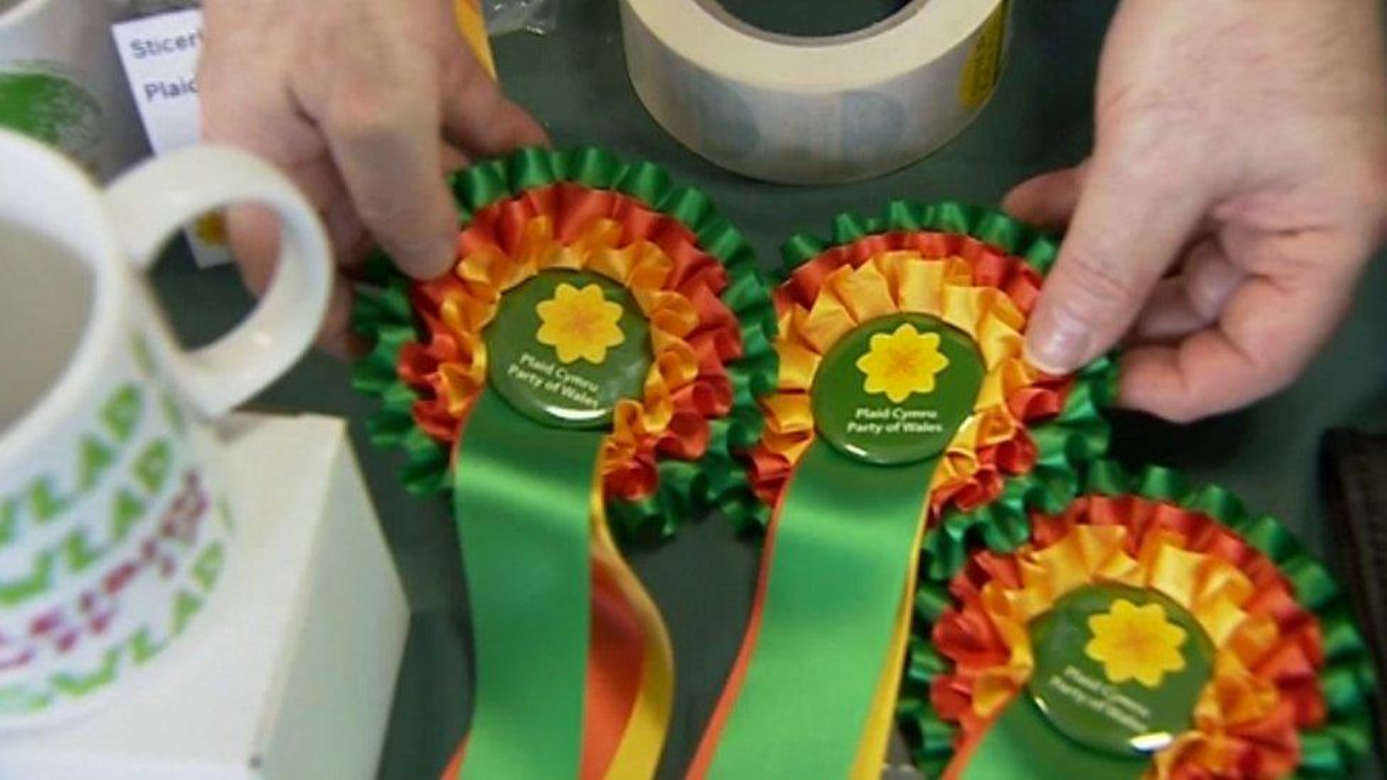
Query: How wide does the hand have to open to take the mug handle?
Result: 41 millimeters
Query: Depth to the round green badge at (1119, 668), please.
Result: 638 millimeters
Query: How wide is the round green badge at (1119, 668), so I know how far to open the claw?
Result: 43 millimeters
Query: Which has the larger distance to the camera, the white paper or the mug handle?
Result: the white paper
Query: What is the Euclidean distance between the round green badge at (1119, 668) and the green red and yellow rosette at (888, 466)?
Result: 81 millimeters
